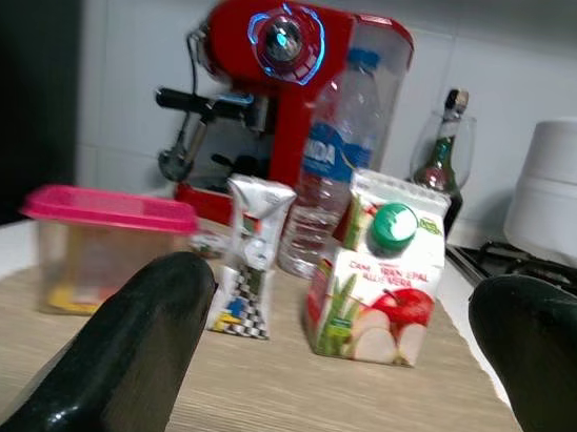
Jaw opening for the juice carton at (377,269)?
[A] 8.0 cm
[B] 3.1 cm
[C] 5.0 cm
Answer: [A]
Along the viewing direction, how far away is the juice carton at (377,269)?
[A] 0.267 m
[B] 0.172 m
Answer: [A]
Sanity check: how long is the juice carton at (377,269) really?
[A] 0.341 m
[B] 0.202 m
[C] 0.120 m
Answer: [C]
